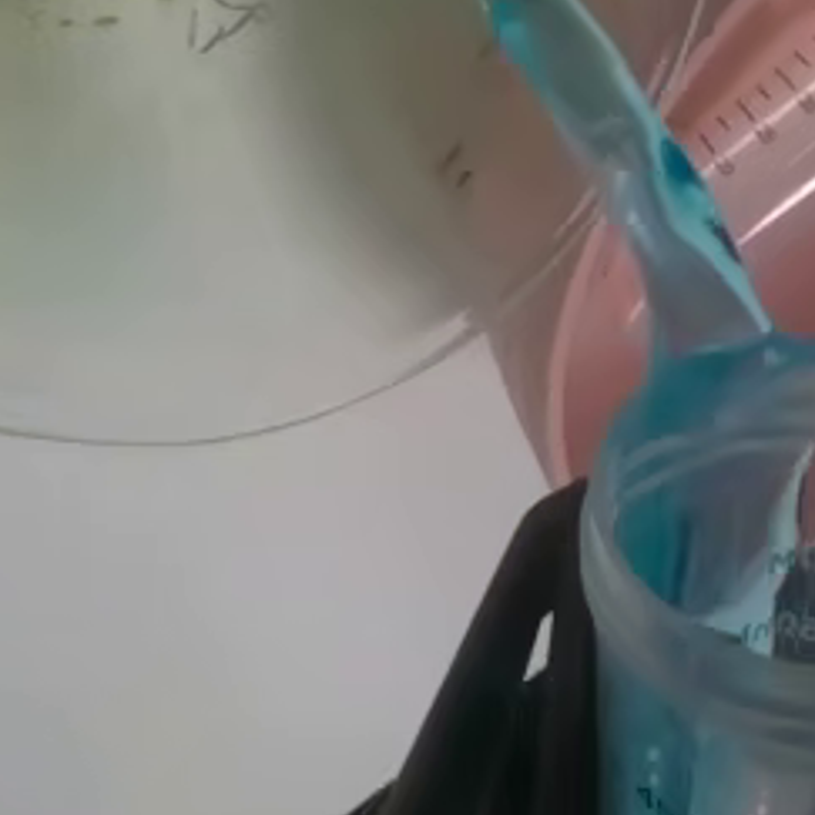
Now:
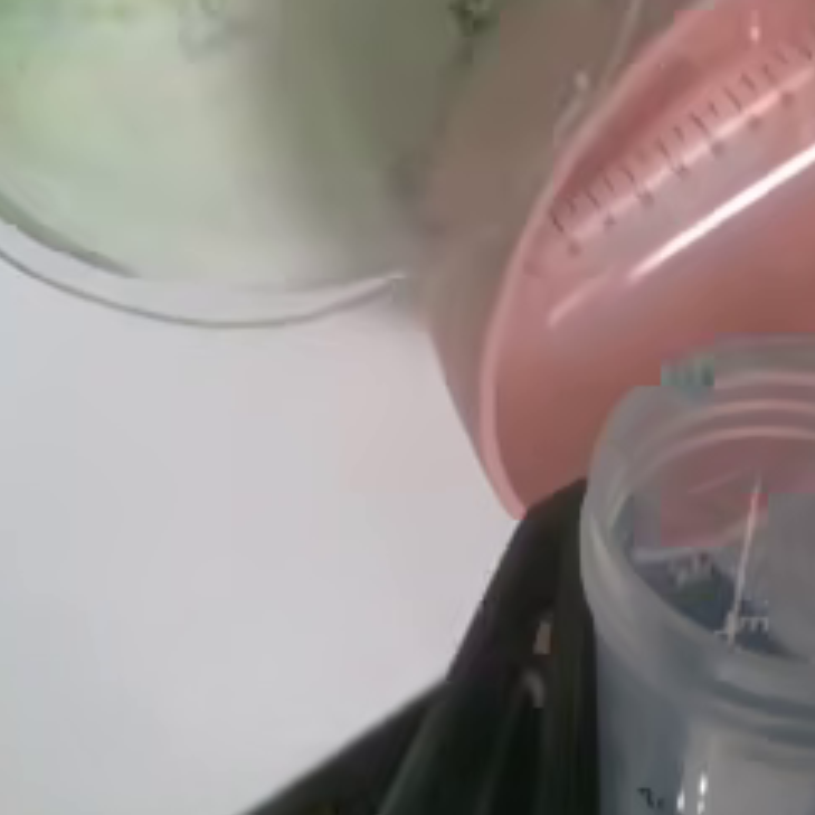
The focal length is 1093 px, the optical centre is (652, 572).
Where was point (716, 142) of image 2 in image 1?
[805, 98]
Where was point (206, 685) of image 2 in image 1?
[280, 708]
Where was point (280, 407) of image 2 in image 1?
[334, 424]
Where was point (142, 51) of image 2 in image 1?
[145, 53]
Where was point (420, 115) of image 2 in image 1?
[468, 94]
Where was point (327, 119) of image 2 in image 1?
[362, 108]
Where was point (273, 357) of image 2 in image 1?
[323, 372]
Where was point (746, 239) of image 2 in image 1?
out of view
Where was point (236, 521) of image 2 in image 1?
[297, 544]
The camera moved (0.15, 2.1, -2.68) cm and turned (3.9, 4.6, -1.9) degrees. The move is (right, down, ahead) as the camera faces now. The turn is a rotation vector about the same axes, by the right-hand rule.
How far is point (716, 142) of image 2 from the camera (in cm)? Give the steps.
In image 1: (805, 98)
Lens distortion: small
With the camera's turn undone = (805, 98) rotated by (-3.9, -4.6, 1.9) degrees = (727, 191)
Parallax in y = 191 - 142 = 49 px
Pixels from centre = 191 - 572 = -381 px
Depth = (focal length * move down - pixels from centre * move ahead) / parallax = (1093 * 2.1 - (-381) * (-2.68)) / 49 = (2295.3 - 1021.08) / 49 = 1274.22 / 49 = 26.0 cm
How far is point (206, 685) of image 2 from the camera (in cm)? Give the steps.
In image 1: (280, 708)
Lens distortion: small
With the camera's turn undone = (280, 708) rotated by (-3.9, -4.6, 1.9) degrees = (169, 775)
Parallax in y = 775 - 685 = 90 px
Pixels from centre = 775 - 572 = 203 px
Depth = (focal length * move down - pixels from centre * move ahead) / parallax = (1093 * 2.1 - 203 * (-2.68)) / 90 = (2295.3 - (-544.04)) / 90 = 2839.34 / 90 = 31.5 cm
